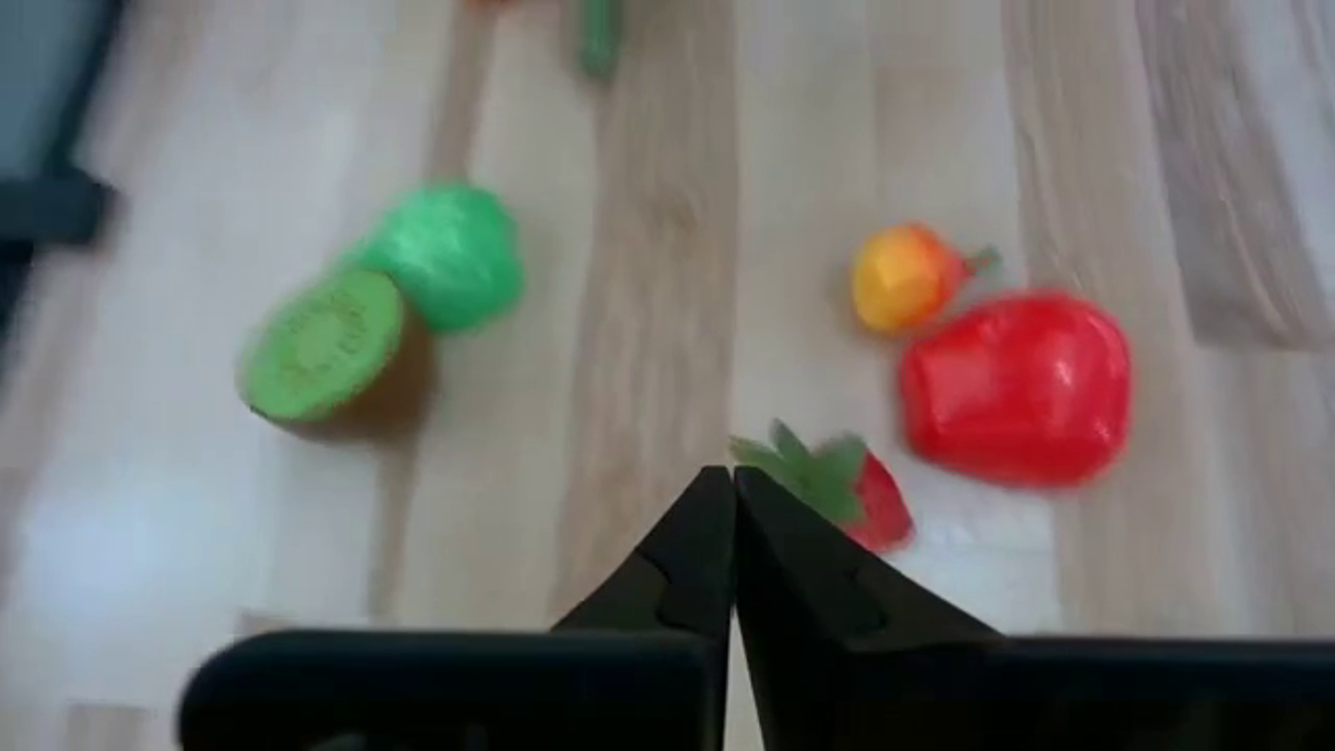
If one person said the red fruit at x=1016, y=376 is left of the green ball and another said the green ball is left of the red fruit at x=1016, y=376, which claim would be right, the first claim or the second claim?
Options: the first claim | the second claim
the second claim
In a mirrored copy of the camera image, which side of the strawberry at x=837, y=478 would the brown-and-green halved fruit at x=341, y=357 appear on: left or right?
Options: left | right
right
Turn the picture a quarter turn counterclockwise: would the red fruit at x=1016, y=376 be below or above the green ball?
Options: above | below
above
